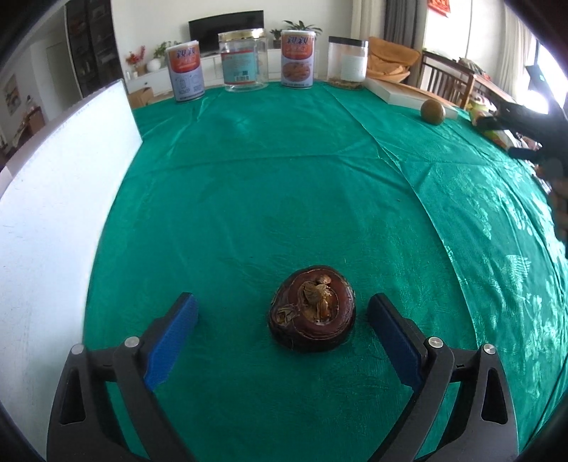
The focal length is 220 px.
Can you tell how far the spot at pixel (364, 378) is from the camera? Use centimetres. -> The spot at pixel (364, 378) is at a depth of 8.9 cm.
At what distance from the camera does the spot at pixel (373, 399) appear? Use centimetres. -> In camera coordinates, the spot at pixel (373, 399) has a depth of 8.1 cm.
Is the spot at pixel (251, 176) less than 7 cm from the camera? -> no
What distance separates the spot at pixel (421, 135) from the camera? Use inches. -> The spot at pixel (421, 135) lies at roughly 9.8 in from the camera.
